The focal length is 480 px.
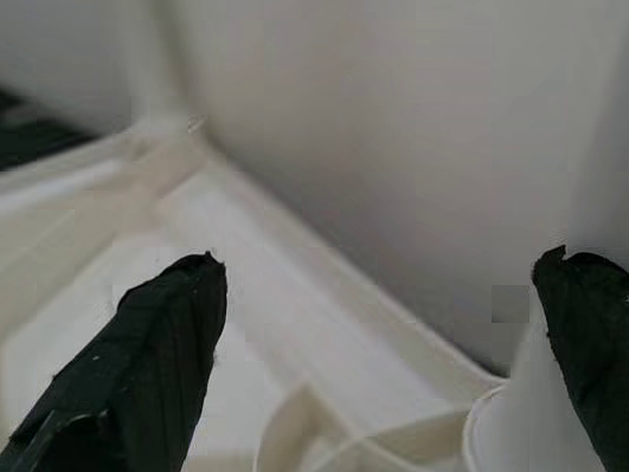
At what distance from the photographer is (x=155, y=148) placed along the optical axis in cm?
32.3

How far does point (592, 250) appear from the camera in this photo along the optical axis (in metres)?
0.093

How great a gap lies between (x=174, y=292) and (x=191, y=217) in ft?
0.711

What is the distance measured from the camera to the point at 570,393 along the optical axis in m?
0.089

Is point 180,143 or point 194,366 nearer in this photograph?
point 194,366

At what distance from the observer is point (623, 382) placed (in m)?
0.067

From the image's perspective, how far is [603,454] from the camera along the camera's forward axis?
0.078 meters

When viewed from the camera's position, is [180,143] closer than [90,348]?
No

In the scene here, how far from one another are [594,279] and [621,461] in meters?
0.029

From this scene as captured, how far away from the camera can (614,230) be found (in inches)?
3.50

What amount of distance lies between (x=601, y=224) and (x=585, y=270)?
0.044ft

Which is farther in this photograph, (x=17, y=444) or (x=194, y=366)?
(x=194, y=366)

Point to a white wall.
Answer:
[434,122]

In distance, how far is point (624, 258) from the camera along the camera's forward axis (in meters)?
0.089

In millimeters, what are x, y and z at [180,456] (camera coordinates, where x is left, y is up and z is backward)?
(21, -35, -77)

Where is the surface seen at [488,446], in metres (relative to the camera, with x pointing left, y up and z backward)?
(-0.047, -0.056, -0.126)

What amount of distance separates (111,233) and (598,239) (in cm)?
25.8

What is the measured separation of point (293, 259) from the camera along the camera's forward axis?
0.854 feet
